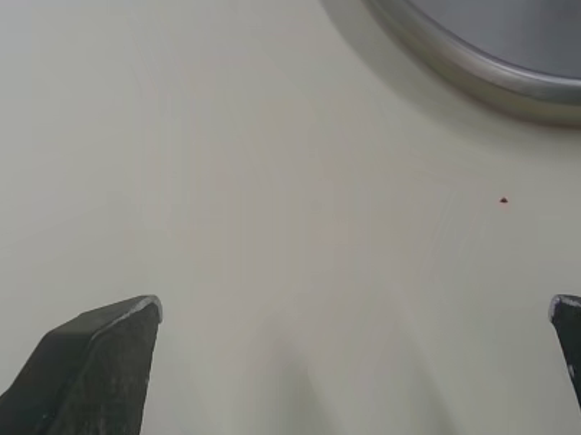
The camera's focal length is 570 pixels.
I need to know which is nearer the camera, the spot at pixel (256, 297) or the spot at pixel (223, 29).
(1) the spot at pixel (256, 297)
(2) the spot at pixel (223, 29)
(1)
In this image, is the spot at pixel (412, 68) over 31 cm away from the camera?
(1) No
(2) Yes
(1)
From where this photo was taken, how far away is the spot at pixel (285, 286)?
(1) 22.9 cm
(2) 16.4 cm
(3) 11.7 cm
(2)
